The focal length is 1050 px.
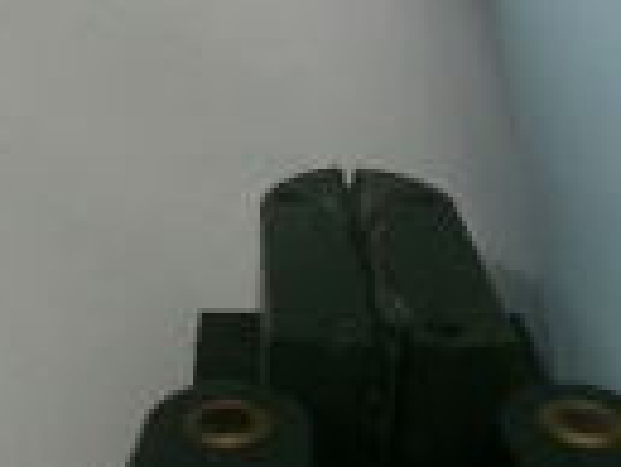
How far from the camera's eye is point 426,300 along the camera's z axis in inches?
3.05

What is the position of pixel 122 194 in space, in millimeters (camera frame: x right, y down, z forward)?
(-24, -5, 132)

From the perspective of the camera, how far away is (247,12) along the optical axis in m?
0.14

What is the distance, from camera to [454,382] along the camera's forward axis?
0.07 meters

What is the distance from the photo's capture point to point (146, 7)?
5.66 inches

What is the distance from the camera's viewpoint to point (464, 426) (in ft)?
0.24

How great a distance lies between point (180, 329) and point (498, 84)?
0.05m

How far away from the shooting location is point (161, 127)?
0.447 feet

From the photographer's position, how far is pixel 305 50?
0.14 metres

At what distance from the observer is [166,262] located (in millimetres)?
129

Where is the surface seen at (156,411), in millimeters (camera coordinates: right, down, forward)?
(-10, 12, 71)

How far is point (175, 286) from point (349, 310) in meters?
0.05

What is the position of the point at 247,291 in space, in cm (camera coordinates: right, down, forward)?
(-0.8, 0.7, 12.7)

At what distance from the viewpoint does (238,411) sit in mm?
71
